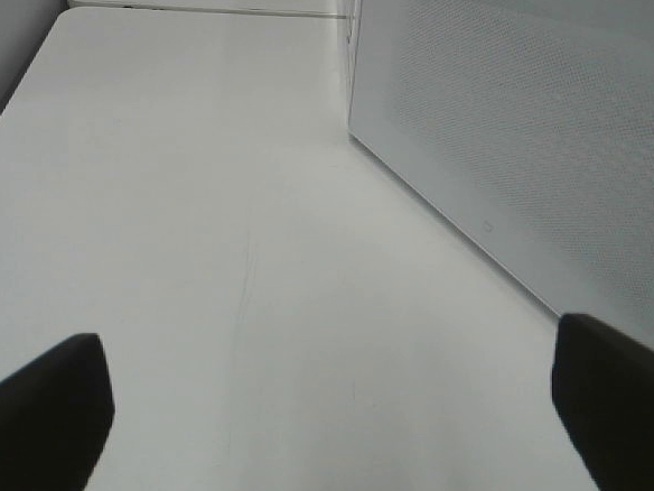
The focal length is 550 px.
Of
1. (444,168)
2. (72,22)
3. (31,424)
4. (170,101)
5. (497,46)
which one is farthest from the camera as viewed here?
(72,22)

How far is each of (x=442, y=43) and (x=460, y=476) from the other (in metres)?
0.288

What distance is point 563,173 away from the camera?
1.150 ft

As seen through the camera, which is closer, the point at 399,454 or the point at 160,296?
the point at 399,454

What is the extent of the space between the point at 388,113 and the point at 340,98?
0.123 m

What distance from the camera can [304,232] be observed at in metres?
0.465

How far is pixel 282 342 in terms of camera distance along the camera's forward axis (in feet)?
1.307

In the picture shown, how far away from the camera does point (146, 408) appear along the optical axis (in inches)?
14.35

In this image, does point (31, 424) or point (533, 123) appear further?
point (533, 123)

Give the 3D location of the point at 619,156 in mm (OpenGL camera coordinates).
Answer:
(167, 51, -314)

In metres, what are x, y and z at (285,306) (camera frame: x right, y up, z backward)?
(-0.032, -0.046, -0.418)

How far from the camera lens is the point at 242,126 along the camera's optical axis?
0.549m

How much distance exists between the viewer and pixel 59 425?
0.102 m

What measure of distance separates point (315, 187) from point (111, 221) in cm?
17.5

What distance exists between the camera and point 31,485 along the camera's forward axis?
94 millimetres

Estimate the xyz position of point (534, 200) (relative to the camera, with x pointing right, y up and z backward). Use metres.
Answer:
(0.143, 0.031, -0.380)

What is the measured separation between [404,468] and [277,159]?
0.965 feet

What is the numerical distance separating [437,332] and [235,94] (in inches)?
13.11

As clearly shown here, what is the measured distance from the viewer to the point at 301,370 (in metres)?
0.385

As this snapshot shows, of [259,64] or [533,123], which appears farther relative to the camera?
[259,64]

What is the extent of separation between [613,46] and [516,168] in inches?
4.22

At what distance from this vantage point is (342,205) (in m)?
0.487

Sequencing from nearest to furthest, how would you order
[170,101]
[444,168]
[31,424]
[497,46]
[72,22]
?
[31,424] → [497,46] → [444,168] → [170,101] → [72,22]
